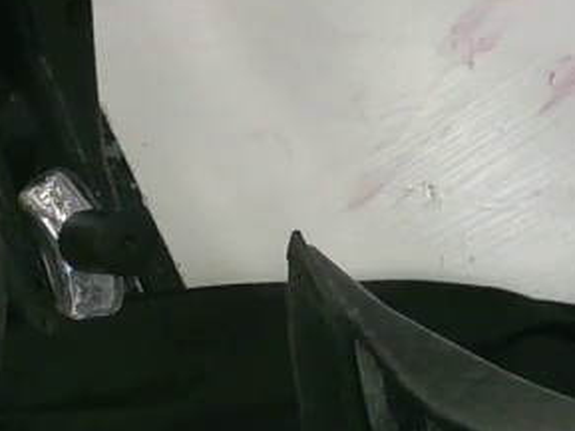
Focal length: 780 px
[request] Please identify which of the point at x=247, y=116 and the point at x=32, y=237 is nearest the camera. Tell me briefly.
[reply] Going with the point at x=32, y=237.
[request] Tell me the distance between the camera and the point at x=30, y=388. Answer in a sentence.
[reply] The depth is 466 mm.
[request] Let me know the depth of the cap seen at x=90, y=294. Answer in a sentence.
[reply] It's roughly 194 mm from the lens.
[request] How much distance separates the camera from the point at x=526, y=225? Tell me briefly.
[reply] Roughly 484 mm.
